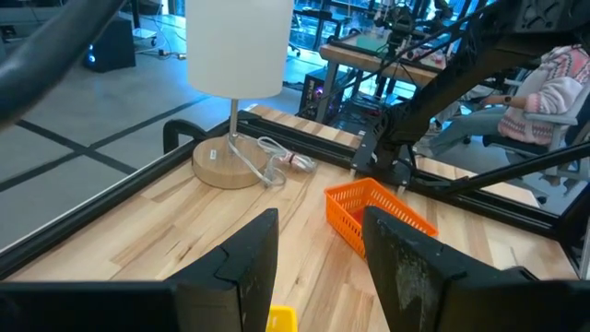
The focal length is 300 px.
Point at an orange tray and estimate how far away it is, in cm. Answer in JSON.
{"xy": [361, 194], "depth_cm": 54.7}
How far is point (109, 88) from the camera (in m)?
2.90
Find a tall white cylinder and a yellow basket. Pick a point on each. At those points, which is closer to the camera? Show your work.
Tall white cylinder: at (238, 29), depth ≈ 40.7 cm
Yellow basket: at (288, 317), depth ≈ 29.6 cm
Depths: 29.6 < 40.7
Closer: yellow basket
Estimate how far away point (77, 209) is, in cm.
41.5
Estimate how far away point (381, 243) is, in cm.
8.9
